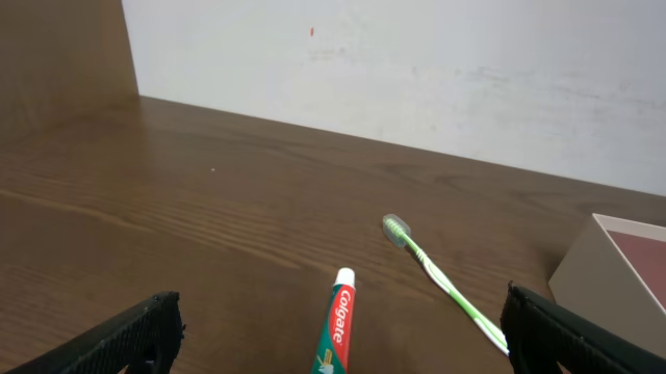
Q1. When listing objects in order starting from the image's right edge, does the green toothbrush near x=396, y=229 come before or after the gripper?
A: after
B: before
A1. B

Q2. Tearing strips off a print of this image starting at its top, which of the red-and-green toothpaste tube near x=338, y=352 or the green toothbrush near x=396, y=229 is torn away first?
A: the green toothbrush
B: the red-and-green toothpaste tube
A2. A

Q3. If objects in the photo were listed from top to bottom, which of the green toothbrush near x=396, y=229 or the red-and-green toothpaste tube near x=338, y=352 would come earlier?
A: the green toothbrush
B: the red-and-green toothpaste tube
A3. A

